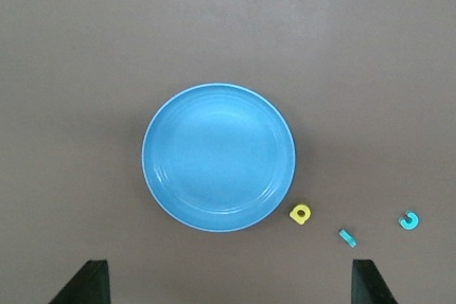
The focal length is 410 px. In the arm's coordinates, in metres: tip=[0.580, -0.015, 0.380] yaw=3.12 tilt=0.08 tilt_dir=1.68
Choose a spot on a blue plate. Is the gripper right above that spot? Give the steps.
Blue plate: pixel (217, 150)
Spot straight below the gripper: (246, 111)
Error right in the picture ≈ -0.040 m
Error up in the picture ≈ -0.053 m
Picture right, in the arm's axes = (cos(yaw), sin(yaw)) = (cos(3.12), sin(3.12)) = (-1.000, 0.022)
Picture up, in the arm's axes = (-sin(yaw), cos(yaw)) = (-0.022, -1.000)
Move = error right × picture right + error up × picture up = -0.040 × (-1.000, 0.022) + (-0.053) × (-0.022, -1.000) = (0.041, 0.052) m
Goal = tip + move = (0.580, -0.015) + (0.041, 0.052) = (0.621, 0.037) m
Length of the move = √(0.041² + 0.052²) = 0.066 m
Lined up (within 0.02 m)? 0.066 ≥ 0.02, so no
